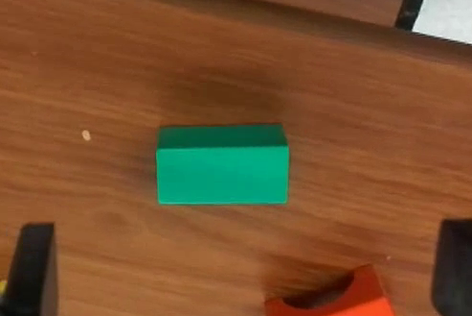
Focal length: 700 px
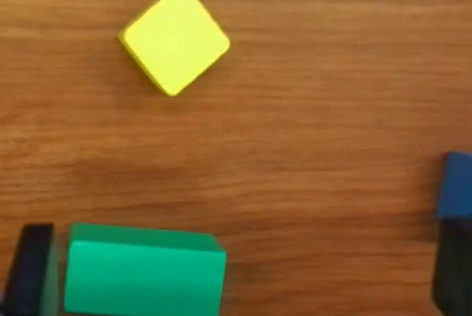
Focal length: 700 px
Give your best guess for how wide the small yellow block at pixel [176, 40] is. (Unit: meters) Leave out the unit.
0.031
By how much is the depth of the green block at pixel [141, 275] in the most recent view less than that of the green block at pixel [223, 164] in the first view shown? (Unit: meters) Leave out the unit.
0.071
